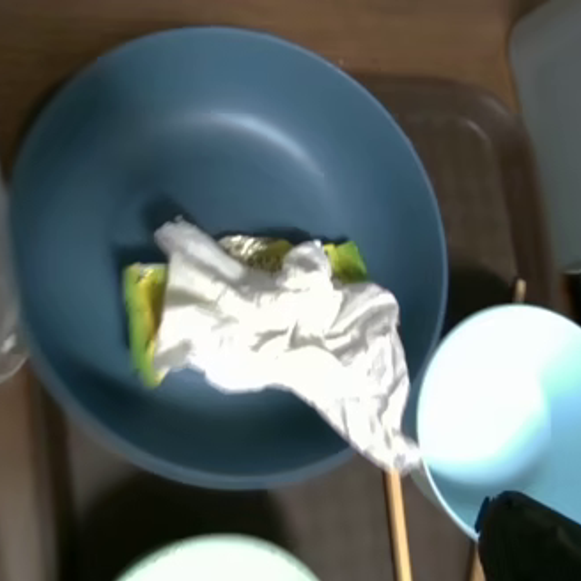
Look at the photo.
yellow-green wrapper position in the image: (144, 319)
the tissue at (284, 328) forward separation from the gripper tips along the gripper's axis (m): 0.159
